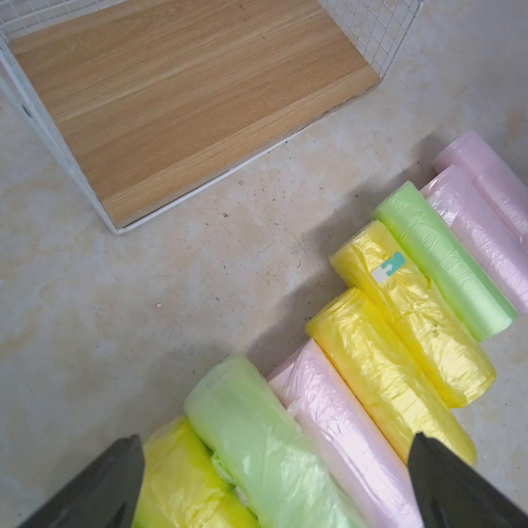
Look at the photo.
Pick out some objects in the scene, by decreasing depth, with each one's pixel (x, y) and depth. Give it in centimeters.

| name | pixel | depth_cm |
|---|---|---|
| green plastic bag roll | [419, 230] | 22.8 |
| yellow plastic bag roll | [372, 262] | 21.3 |
| yellow plastic bag roll | [372, 361] | 19.8 |
| pink plastic bag roll | [354, 451] | 18.9 |
| green plastic bag roll | [253, 438] | 16.8 |
| yellow plastic bag roll | [181, 487] | 16.6 |

